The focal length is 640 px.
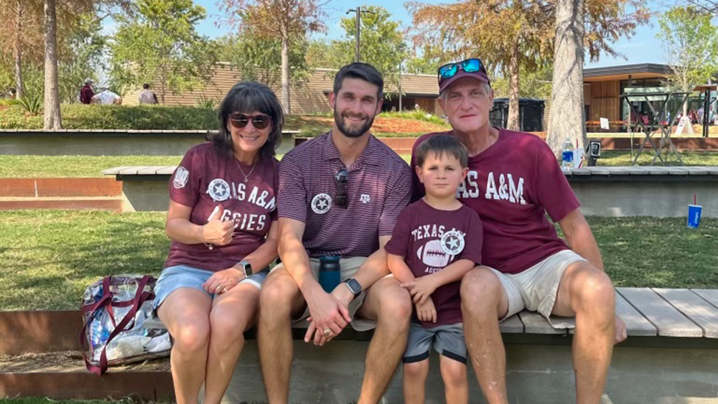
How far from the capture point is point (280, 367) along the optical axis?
2658 mm

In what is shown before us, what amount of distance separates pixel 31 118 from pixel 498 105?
16.1 metres

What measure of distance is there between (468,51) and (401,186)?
20.6 metres

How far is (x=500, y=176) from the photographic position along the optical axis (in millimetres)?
2951

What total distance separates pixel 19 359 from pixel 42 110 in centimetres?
1521

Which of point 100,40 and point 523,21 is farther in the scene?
point 100,40

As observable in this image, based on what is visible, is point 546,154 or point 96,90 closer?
point 546,154

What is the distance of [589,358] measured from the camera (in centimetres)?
253

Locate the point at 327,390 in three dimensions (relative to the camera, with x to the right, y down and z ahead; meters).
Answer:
(-0.16, 0.92, 3.09)

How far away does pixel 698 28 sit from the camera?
32656 mm

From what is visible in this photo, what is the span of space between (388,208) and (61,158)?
9.43 metres

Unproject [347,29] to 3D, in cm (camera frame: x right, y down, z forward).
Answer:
(-71, -1111, 4091)

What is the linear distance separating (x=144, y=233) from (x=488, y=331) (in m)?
4.26

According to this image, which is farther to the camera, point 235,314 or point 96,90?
point 96,90

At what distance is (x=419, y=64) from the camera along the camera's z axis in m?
53.2

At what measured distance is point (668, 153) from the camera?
1372 centimetres

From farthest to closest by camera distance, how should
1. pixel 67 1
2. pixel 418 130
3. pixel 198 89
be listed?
1. pixel 198 89
2. pixel 418 130
3. pixel 67 1

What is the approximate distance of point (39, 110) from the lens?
54.4 ft

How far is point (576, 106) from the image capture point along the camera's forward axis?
10.7 m

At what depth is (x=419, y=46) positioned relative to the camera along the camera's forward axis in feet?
74.7

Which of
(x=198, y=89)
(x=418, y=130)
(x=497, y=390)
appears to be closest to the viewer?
(x=497, y=390)

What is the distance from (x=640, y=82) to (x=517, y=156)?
38106 mm

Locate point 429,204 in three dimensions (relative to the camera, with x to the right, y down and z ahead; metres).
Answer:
(0.31, 0.01, 2.86)
